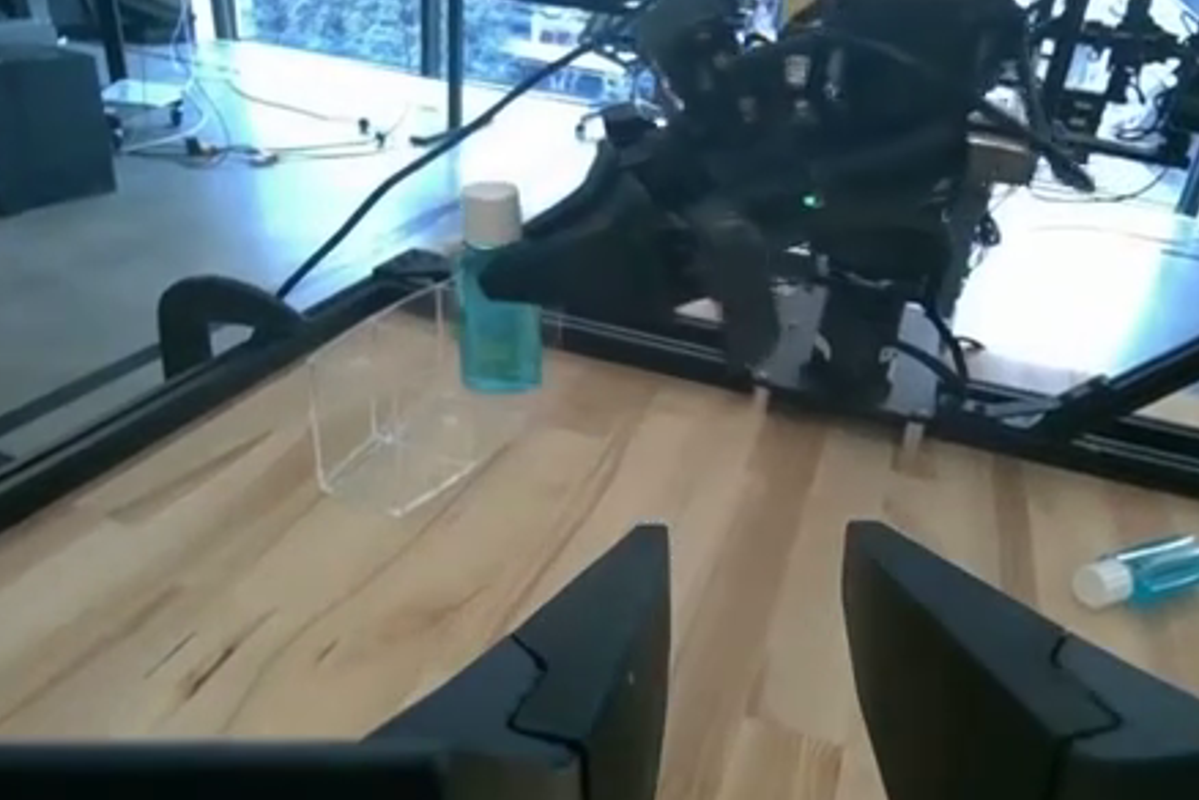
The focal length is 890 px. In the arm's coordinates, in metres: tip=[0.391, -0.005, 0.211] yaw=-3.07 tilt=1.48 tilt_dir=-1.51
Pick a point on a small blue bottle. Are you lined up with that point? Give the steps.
Small blue bottle: at (1156, 571)
Where the gripper would land if lowered vertically: below the image
Gap right in the image ≈ 0.267 m
Gap up in the image ≈ 0.301 m
Image right, in the arm's axes = (cos(yaw), sin(yaw)) = (cos(-3.07), sin(-3.07)) = (-0.997, -0.072)
Image up, in the arm's axes = (-sin(yaw), cos(yaw)) = (0.072, -0.997)
Move = gap right × image right + gap up × image up = 0.267 × (-0.997, -0.072) + 0.301 × (0.072, -0.997) = (-0.245, -0.319) m
New position = tip + move = (0.391, -0.005) + (-0.245, -0.319) = (0.146, -0.324) m
Length of the move = √((-0.245)² + (-0.319)²) = 0.402 m
Lined up (within 0.02 m)? 0.402 ≥ 0.02, so no
